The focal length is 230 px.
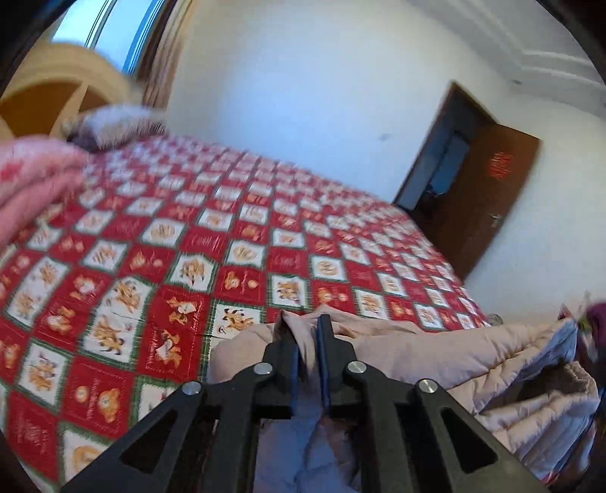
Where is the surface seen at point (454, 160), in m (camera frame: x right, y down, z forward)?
(2.809, -1.891, 3.455)

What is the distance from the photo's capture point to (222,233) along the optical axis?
499 millimetres

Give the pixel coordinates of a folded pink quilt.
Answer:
(32, 178)

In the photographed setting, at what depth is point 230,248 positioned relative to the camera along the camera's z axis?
478mm

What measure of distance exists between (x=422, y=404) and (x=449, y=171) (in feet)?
15.844

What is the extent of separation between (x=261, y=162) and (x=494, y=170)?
243.6 cm

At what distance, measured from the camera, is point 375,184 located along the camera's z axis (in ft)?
7.440

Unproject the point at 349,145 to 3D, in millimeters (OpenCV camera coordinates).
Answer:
(422, -1101, 2004)

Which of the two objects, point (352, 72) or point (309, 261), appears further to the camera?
point (352, 72)

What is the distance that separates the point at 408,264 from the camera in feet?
2.514

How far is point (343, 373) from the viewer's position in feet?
0.241

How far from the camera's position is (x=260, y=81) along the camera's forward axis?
5.057ft

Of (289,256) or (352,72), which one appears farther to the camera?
(352,72)

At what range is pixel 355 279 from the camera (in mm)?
553

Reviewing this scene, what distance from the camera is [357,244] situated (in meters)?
0.722

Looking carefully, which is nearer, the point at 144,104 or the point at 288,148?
the point at 144,104

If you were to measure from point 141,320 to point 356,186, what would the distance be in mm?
2289

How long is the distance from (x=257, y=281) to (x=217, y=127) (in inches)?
75.26
